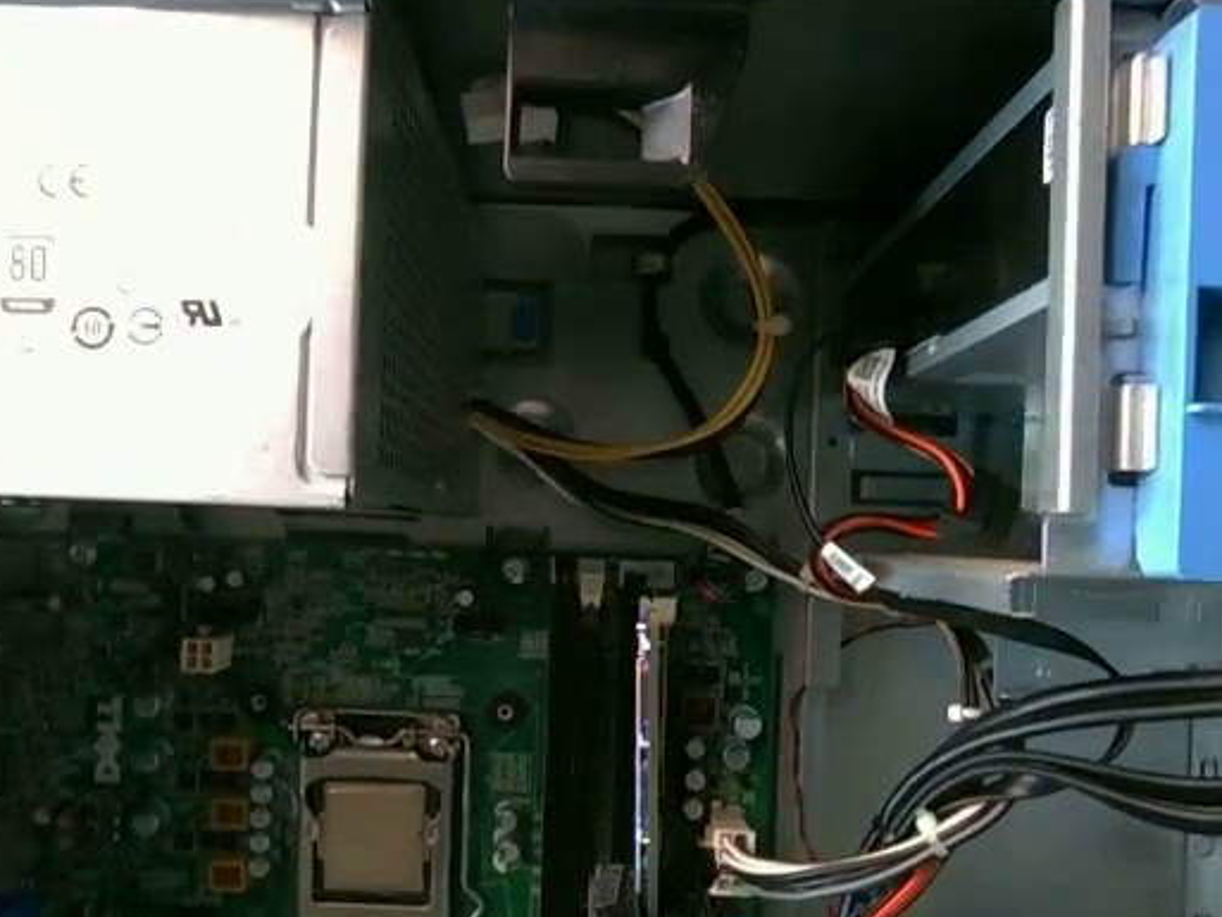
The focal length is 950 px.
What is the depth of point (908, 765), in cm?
30.2
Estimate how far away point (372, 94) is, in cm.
14.7
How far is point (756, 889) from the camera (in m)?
0.254
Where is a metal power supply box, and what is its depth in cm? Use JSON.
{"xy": [151, 251], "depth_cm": 14.4}
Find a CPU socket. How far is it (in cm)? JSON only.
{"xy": [379, 770], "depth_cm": 28.1}
